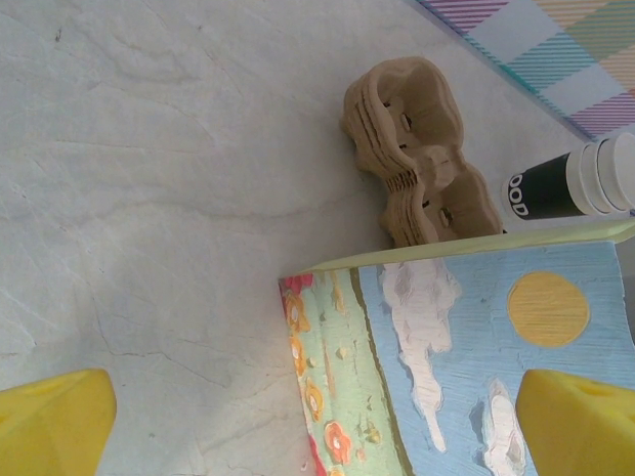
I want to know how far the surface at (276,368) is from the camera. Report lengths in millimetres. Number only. 351
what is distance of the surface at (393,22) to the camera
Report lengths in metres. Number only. 0.49
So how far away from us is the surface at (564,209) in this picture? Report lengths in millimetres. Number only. 485
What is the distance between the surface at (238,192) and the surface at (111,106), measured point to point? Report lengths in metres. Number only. 0.12
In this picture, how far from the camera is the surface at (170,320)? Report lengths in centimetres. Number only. 31
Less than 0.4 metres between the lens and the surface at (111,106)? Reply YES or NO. YES
